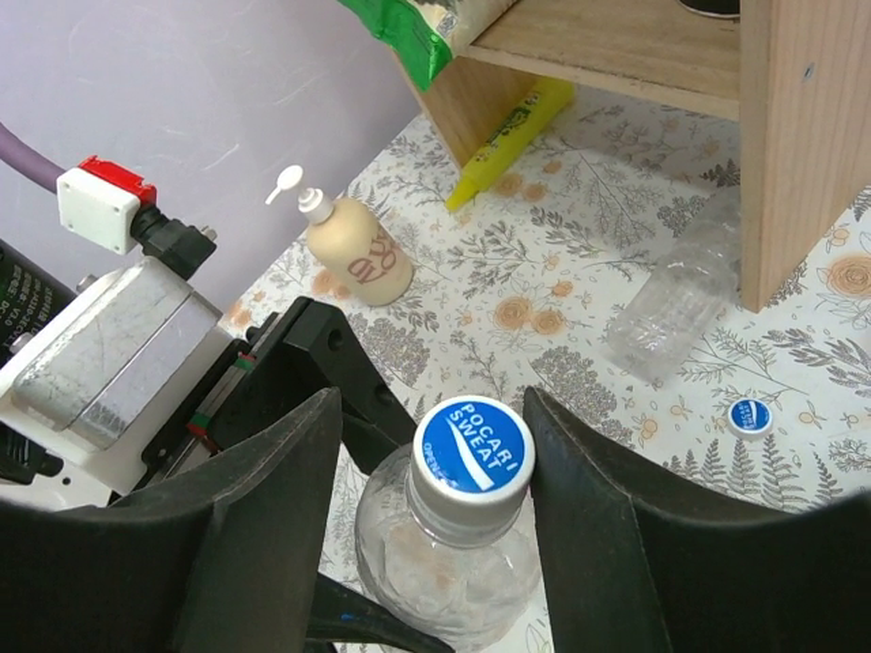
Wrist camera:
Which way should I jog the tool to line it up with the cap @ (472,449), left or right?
right
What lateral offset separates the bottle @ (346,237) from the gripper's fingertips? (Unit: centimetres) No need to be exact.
9 to the left
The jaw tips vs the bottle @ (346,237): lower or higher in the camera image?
lower
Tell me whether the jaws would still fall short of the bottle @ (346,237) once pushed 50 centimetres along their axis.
no
